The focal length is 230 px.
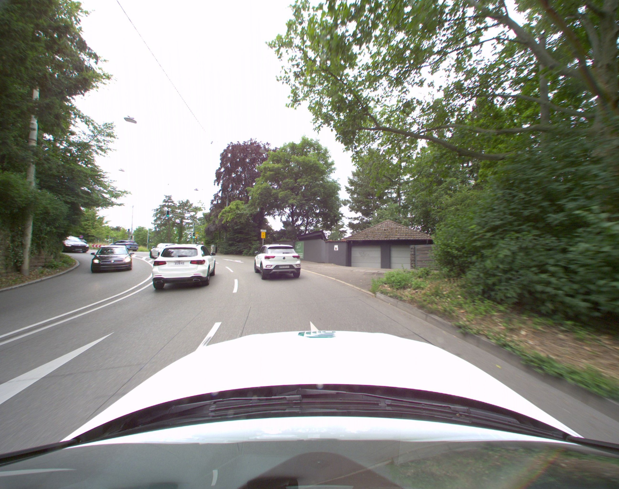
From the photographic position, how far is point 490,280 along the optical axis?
4253 millimetres

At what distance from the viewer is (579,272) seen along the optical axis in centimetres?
286

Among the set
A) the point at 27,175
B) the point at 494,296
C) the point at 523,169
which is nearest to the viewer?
the point at 523,169

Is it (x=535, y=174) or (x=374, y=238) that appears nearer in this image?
(x=535, y=174)

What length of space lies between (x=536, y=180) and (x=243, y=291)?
7391mm

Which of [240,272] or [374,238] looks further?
[374,238]

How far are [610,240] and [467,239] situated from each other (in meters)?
2.34

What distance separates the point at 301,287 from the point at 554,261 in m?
6.32

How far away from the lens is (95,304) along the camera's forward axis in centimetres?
653

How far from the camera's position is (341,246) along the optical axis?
63.6 feet

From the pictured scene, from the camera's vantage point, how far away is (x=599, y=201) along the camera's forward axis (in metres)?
3.23

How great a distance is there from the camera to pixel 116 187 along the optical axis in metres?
17.6

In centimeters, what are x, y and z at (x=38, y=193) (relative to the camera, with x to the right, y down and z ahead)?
(-1227, -218, 1034)

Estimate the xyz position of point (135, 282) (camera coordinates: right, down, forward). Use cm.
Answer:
(-777, 170, 1009)

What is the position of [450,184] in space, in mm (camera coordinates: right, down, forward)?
(12243, -5138, 20731)

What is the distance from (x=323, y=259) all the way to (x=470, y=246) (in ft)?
52.9

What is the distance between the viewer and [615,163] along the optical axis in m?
2.92

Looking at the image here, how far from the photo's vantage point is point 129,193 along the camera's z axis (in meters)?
18.4

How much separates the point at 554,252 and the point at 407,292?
283 centimetres

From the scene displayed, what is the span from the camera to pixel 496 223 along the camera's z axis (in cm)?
418

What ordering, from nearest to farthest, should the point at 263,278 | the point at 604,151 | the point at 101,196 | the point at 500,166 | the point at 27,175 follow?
the point at 604,151 < the point at 500,166 < the point at 263,278 < the point at 27,175 < the point at 101,196

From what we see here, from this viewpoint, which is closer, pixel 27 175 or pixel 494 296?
pixel 494 296

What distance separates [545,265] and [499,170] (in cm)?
184
